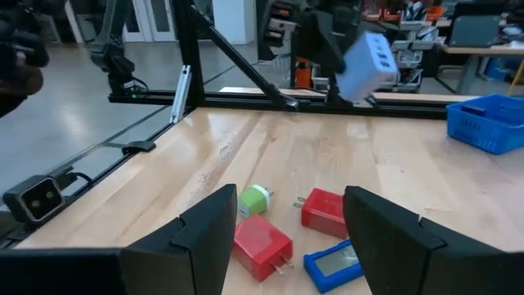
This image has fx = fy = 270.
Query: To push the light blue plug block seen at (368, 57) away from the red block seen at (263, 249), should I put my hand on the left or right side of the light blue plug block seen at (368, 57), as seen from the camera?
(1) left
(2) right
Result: 1
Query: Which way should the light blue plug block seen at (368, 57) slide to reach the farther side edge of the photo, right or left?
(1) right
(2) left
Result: 2
